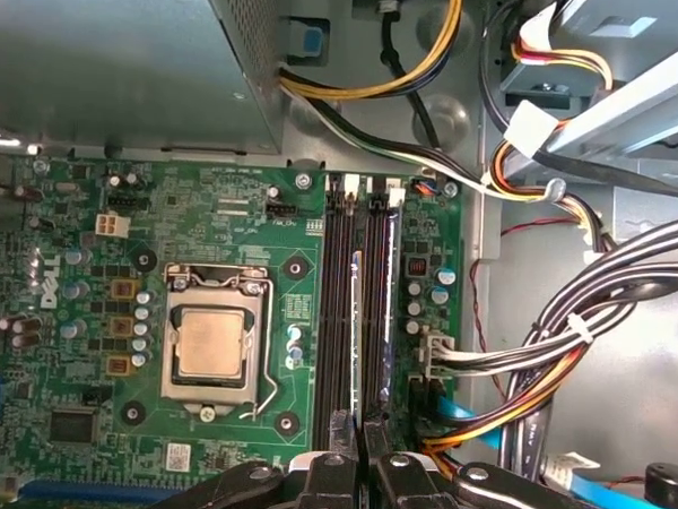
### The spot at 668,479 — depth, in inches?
7.9 in

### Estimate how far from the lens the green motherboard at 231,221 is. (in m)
0.222 m

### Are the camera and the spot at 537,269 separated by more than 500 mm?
nope

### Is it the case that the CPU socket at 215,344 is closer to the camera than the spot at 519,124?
nope

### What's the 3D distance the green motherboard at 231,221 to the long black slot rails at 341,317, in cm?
7.2 cm

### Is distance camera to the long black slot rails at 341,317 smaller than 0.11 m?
nope

